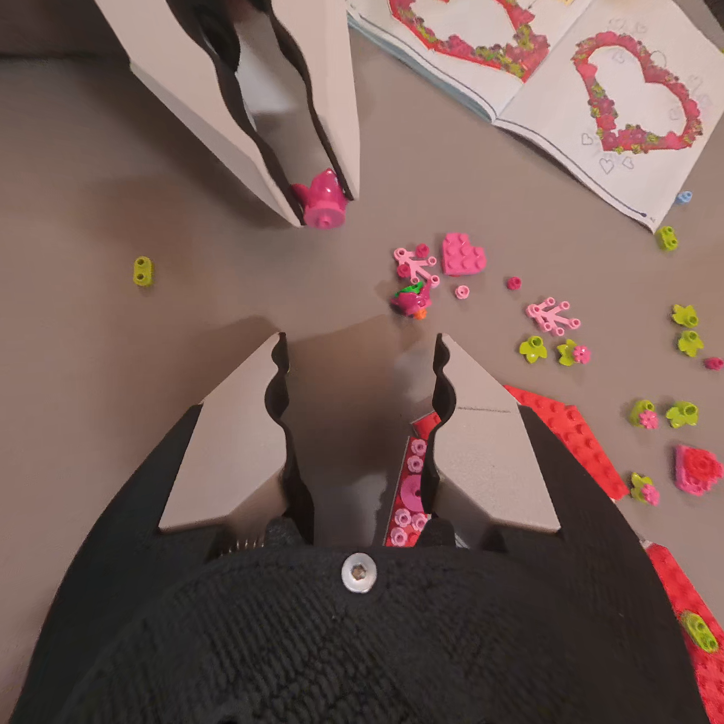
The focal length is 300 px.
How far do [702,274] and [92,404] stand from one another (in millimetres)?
352

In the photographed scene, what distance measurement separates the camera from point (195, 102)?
93 mm

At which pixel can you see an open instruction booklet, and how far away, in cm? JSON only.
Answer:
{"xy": [587, 98], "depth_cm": 20.1}

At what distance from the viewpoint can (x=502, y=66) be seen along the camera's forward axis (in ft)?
0.662

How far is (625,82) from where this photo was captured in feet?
0.679

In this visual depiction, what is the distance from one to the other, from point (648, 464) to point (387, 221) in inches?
7.69

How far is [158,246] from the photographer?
0.162m

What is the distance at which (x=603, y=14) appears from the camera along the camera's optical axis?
0.219 meters

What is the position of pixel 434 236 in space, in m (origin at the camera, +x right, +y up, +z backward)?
(0.043, 0.073, -0.178)

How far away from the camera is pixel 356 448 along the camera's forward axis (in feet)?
0.496

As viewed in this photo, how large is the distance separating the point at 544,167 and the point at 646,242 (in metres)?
0.079

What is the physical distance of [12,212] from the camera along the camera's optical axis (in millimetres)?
157

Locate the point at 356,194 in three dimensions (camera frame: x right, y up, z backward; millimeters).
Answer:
(-2, 60, -109)

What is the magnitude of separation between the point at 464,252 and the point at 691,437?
0.162 metres

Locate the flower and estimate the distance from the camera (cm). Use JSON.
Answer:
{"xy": [323, 200], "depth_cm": 10.7}

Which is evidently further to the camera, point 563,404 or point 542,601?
point 563,404

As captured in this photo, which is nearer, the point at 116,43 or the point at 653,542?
the point at 653,542

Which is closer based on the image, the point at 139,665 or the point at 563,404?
the point at 139,665

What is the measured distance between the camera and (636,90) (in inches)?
8.17
